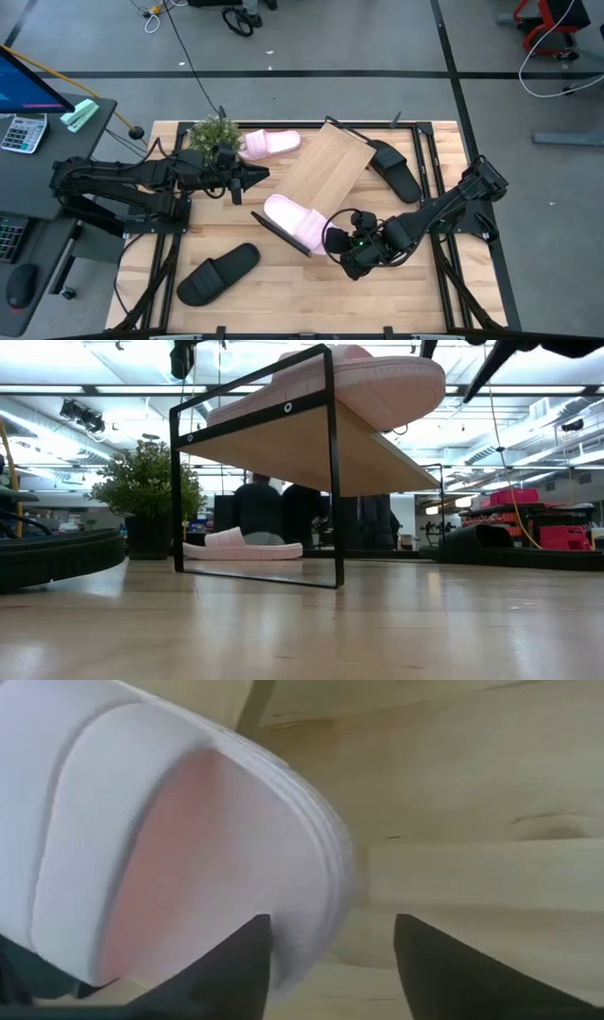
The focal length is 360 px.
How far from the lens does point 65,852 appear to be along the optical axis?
0.351 ft

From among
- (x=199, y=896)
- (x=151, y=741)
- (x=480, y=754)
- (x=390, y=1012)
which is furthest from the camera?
(x=390, y=1012)

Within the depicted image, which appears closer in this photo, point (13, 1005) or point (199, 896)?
point (199, 896)

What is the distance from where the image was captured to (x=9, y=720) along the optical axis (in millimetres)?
101

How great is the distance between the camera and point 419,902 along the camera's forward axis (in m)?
0.255

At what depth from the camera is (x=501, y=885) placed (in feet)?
0.756

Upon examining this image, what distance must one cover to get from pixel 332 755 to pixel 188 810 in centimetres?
17.2

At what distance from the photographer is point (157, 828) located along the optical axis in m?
0.117

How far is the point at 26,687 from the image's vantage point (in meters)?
0.100

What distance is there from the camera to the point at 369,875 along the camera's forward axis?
0.268 meters

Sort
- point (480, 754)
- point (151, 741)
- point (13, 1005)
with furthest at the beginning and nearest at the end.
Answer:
1. point (13, 1005)
2. point (480, 754)
3. point (151, 741)

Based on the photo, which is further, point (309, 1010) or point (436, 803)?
point (309, 1010)

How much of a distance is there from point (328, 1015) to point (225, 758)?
0.844 feet

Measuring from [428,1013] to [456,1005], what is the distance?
1.3 cm

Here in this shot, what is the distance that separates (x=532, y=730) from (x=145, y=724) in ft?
0.703

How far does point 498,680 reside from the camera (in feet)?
0.713

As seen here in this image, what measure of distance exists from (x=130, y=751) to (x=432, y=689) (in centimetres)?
20.2

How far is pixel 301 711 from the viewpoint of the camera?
273 mm

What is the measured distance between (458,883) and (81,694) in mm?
228

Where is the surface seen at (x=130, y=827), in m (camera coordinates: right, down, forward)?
(-0.048, -0.006, 0.101)

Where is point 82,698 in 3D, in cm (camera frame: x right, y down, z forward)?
(-6.1, -4.2, 10.1)

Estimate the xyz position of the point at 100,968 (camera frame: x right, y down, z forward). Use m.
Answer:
(-0.067, 0.039, 0.118)
